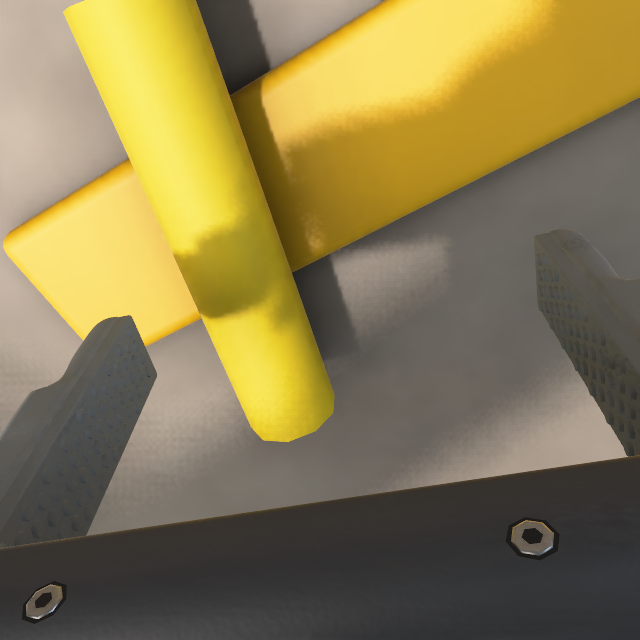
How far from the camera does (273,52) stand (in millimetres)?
181

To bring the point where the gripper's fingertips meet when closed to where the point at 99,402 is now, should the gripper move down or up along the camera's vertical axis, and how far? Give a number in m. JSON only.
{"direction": "down", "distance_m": 0.021}

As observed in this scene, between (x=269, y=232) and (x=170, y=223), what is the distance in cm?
2.8

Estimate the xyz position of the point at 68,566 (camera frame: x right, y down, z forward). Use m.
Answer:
(-0.028, 0.027, 0.067)

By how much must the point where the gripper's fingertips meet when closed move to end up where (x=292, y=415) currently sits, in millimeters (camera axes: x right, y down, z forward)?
(-12, 34, 44)

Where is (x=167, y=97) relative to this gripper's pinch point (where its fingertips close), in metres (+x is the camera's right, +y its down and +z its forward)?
(-0.041, -0.052, -0.005)

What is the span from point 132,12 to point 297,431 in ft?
0.426

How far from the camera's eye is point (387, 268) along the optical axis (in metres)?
0.216

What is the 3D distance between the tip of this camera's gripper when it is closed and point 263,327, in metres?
0.035

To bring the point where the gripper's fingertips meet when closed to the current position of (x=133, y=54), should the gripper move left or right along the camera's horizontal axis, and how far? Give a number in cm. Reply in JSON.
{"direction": "left", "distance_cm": 4.7}

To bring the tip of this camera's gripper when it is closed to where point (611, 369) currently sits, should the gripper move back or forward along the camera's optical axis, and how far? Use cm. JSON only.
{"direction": "back", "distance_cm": 4.9}

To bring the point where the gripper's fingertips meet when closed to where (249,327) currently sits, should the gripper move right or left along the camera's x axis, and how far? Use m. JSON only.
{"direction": "left", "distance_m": 0.024}

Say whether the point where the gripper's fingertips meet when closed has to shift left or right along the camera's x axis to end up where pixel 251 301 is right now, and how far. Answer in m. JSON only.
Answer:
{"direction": "left", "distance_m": 0.023}

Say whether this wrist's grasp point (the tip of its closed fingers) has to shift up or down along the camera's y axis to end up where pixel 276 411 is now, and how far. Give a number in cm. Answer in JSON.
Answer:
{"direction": "down", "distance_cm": 3.2}

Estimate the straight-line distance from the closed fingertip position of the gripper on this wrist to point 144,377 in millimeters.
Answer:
51

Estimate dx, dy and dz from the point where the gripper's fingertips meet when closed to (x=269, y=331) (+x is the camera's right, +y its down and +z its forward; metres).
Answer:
(-0.018, 0.006, 0.029)

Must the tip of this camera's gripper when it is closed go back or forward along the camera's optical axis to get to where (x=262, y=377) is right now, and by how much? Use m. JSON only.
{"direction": "forward", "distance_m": 0.035}

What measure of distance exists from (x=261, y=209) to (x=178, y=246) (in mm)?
26

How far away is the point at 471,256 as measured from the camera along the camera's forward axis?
21.3cm

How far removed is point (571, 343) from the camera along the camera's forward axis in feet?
0.410
